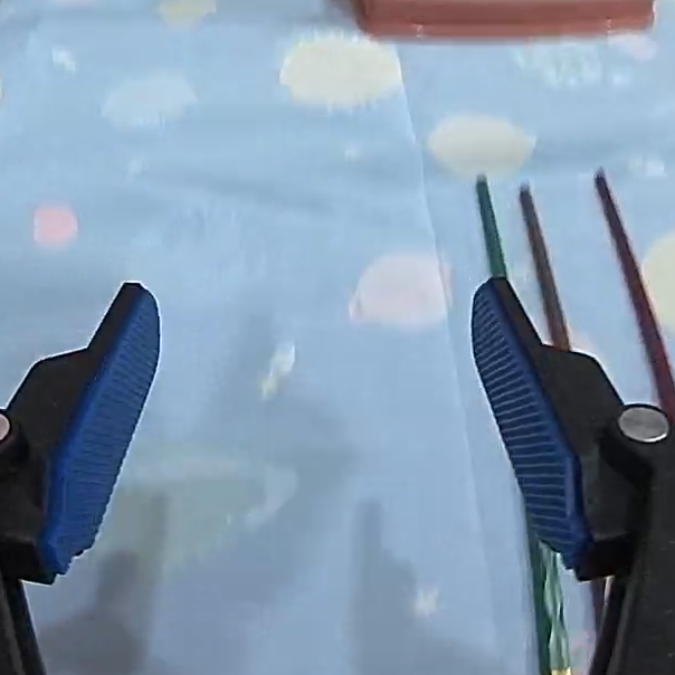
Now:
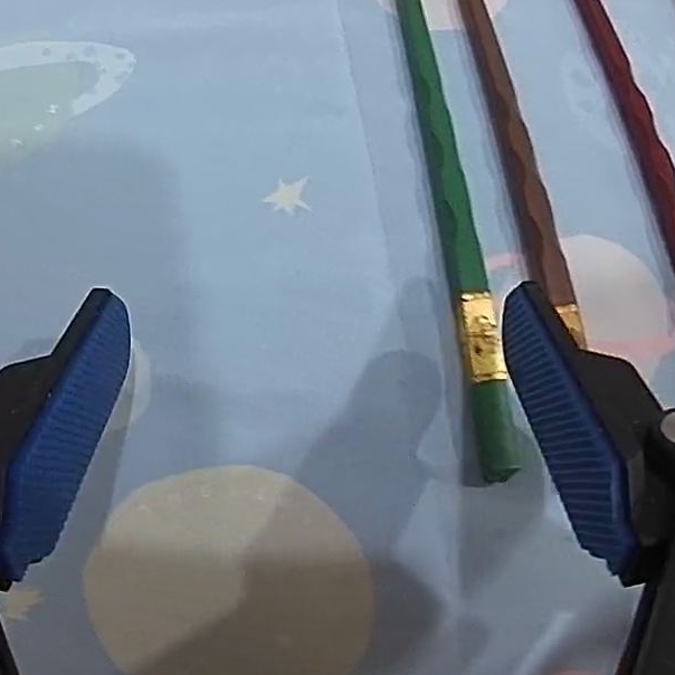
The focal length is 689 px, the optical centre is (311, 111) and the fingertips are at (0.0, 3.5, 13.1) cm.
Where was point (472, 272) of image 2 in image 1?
[559, 654]
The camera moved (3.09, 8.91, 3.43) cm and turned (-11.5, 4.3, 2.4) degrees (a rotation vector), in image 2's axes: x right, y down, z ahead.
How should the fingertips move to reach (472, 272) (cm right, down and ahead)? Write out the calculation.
Same point in image 1: (559, 654)
Lens distortion: too large to triangulate
Depth: about 14.4 cm
Right of the camera: about 3.5 cm
Down from the camera: about 3.5 cm
From the fingertips = (right, down, depth) - fingertips = (3.5, 3.5, 14.4) - (0.0, 3.5, 13.1) = (3.5, 0.0, 1.3) cm
Would closing now pinch that exact spot? maybe
